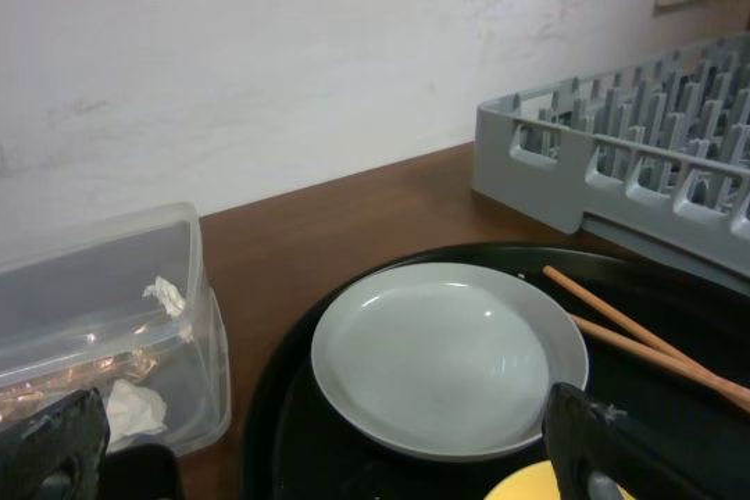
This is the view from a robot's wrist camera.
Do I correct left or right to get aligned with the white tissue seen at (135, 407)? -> Left.
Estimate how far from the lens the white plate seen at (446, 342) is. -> 13.6 inches.
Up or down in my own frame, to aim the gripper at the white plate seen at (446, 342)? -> Down.
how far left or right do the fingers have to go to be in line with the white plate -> Right: 3.6 inches.
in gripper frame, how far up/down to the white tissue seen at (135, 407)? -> Down: 5.4 inches.
